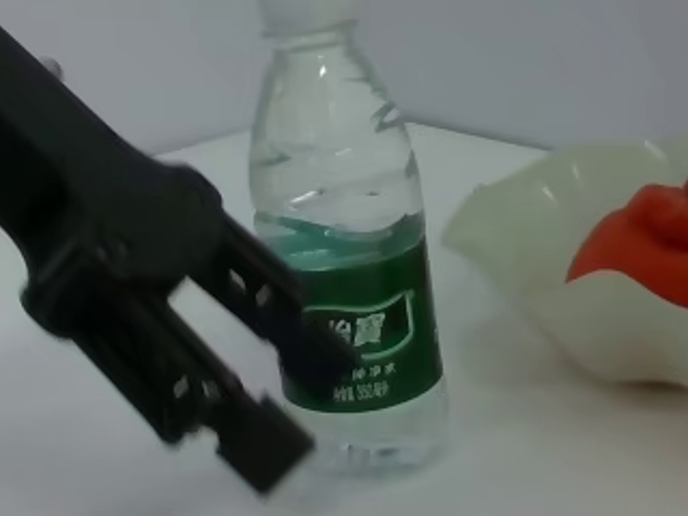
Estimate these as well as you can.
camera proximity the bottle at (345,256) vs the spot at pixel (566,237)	The bottle at (345,256).
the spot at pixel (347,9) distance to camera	42 centimetres.
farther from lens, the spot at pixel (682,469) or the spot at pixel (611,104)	The spot at pixel (611,104).
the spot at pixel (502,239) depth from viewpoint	56 centimetres.
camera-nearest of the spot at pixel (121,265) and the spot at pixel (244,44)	The spot at pixel (121,265).
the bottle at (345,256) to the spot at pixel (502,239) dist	14 centimetres.
